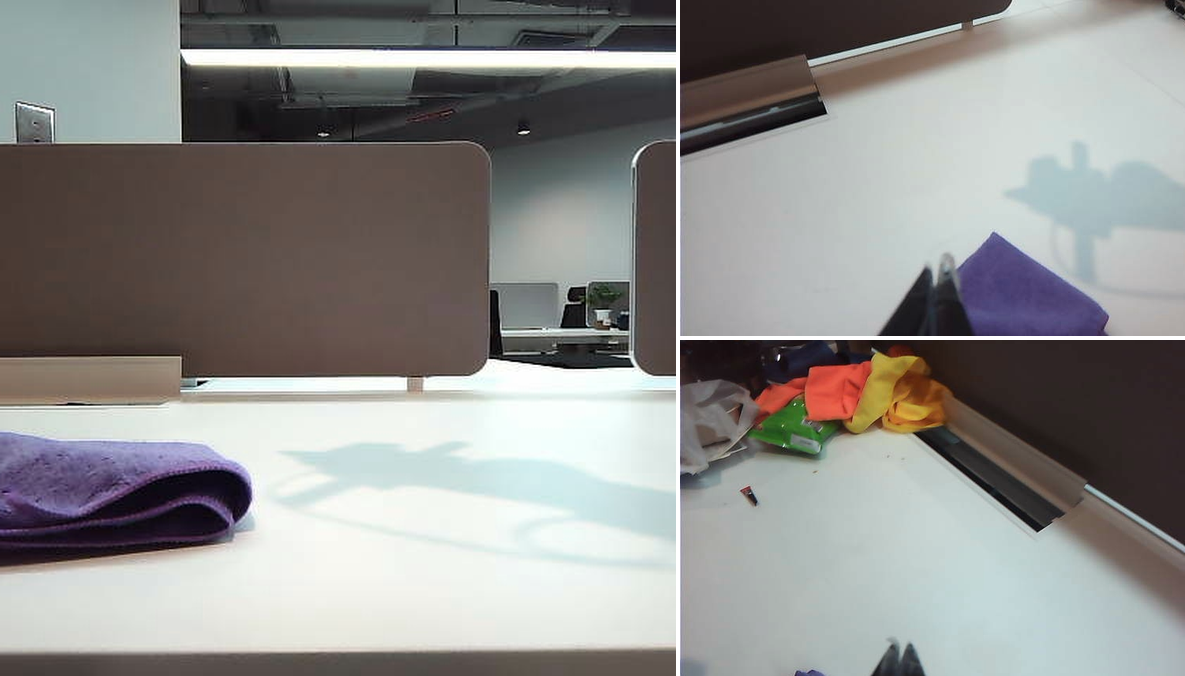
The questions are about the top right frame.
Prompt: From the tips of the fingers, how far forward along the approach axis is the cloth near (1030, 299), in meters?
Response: about 0.205 meters

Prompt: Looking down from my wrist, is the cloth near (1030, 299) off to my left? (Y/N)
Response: N

